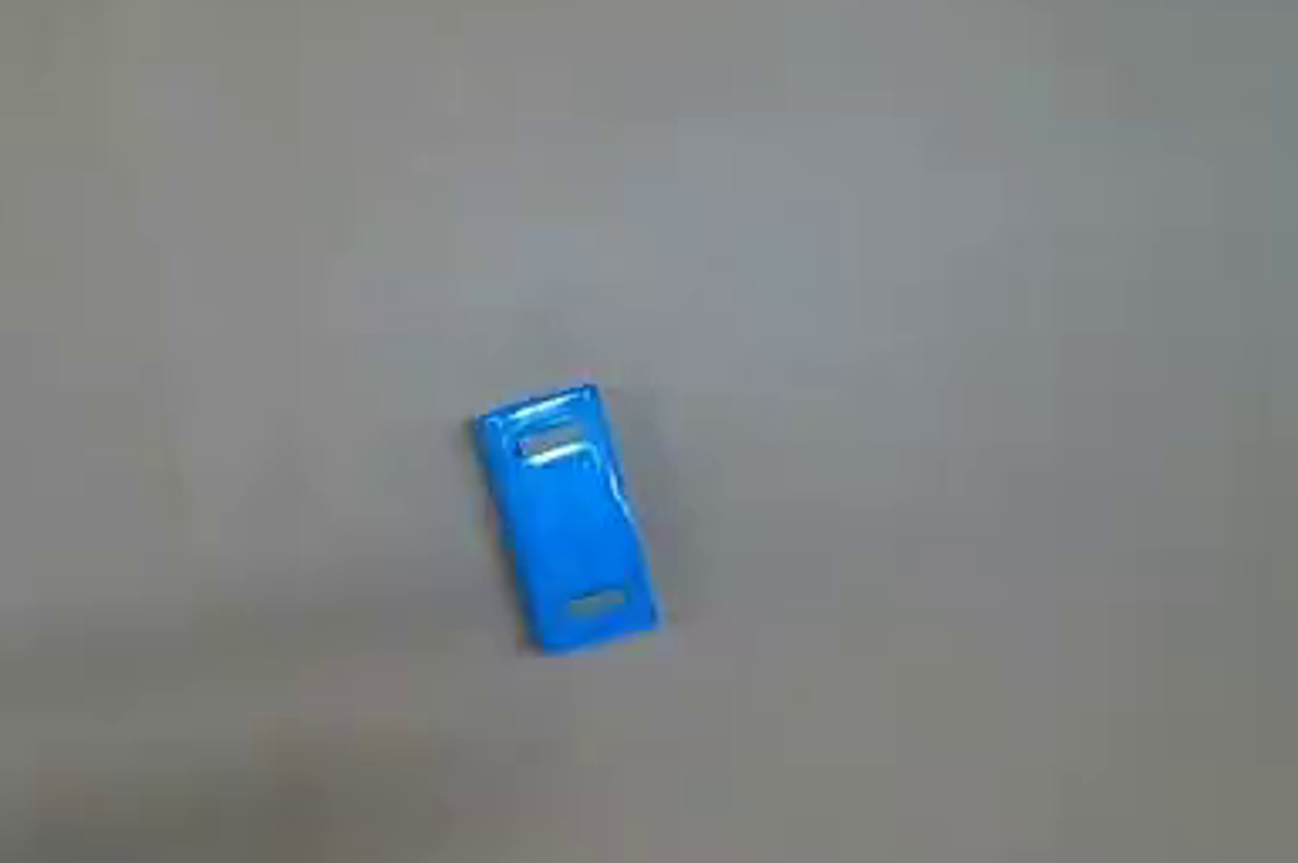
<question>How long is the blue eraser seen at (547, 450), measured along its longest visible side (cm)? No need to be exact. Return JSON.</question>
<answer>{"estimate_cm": 11}</answer>
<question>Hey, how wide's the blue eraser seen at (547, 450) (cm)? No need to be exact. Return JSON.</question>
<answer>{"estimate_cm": 5}</answer>
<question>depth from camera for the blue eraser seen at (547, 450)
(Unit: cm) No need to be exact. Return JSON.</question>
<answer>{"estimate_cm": 55}</answer>
